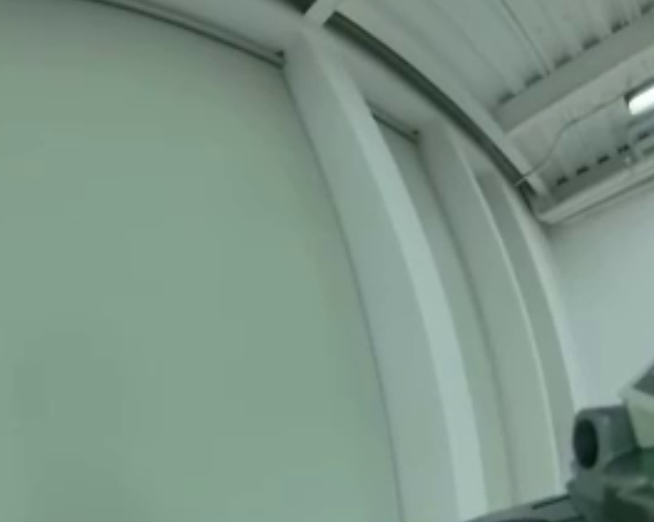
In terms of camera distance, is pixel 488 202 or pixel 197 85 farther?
pixel 488 202

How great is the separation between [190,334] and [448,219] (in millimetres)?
1981

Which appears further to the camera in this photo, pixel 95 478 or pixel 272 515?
pixel 272 515

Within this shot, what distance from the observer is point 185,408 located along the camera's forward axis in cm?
62.6

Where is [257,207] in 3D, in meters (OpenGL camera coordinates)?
(-0.186, 0.152, -1.086)

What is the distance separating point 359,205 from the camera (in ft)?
4.514

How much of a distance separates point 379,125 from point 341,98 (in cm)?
77.0

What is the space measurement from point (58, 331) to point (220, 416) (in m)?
0.356

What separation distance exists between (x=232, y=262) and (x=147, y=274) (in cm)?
23.7

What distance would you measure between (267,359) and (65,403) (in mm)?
470

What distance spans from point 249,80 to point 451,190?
4.604ft

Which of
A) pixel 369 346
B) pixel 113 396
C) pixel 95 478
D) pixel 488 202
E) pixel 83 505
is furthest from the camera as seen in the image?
pixel 488 202

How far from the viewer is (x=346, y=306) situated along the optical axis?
1.181 metres

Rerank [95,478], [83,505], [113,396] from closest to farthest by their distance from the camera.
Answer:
1. [83,505]
2. [95,478]
3. [113,396]

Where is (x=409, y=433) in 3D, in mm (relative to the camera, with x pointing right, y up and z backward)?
(263, -476, -1068)

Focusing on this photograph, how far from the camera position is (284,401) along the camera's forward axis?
823 millimetres

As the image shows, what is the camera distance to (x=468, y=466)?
1040 mm

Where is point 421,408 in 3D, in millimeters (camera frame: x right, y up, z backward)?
(288, -398, -1073)

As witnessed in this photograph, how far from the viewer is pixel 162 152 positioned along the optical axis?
0.930m

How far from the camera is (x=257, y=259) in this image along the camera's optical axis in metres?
0.980

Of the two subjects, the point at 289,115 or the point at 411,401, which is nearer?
the point at 411,401

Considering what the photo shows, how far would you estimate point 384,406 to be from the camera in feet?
3.663

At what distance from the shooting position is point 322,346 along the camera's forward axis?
3.316ft
